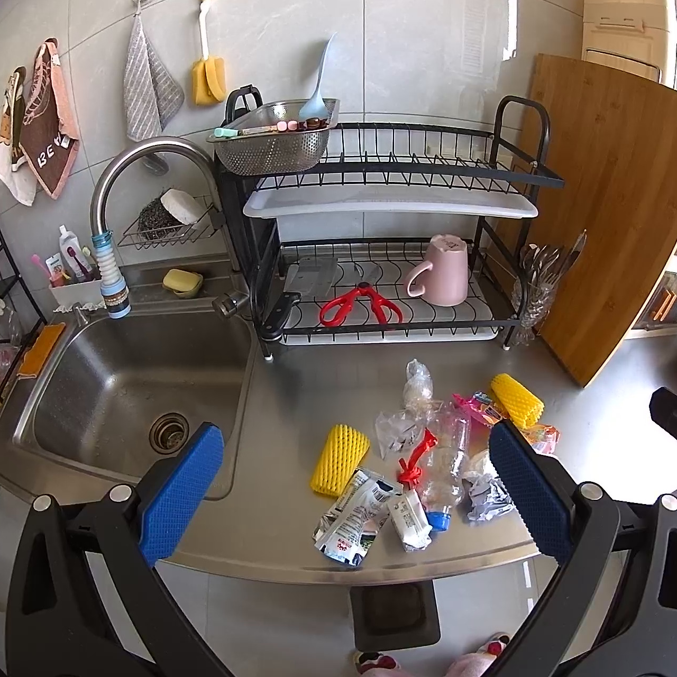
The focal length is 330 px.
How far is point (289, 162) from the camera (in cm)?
25.9
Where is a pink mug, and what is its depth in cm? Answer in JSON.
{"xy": [441, 278], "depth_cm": 51.5}
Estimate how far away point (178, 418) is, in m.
0.679
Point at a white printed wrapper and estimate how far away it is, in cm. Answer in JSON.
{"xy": [347, 529], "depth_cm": 30.1}
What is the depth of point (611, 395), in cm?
44.4
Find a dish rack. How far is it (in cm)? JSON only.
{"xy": [374, 166], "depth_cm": 29.8}
